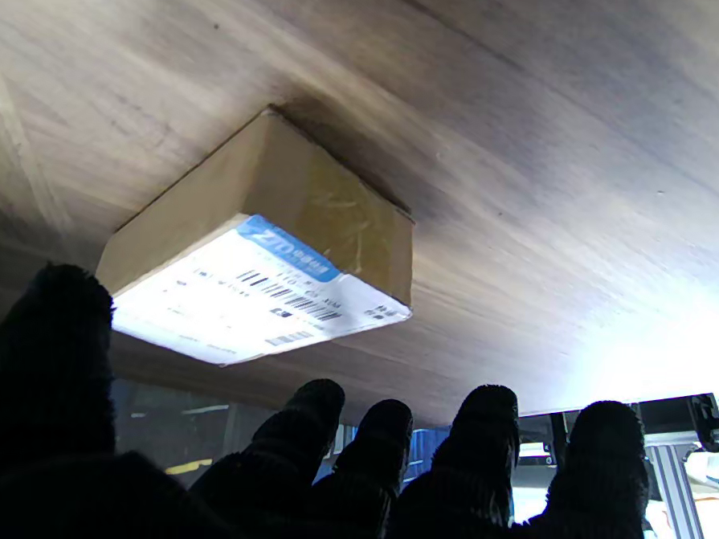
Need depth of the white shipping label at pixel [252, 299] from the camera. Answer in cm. approx. 16.2 cm
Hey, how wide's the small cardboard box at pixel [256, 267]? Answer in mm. approx. 85 mm
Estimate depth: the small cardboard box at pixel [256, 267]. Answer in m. approx. 0.143 m
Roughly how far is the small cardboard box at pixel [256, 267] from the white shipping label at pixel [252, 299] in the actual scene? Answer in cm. approx. 2.4 cm
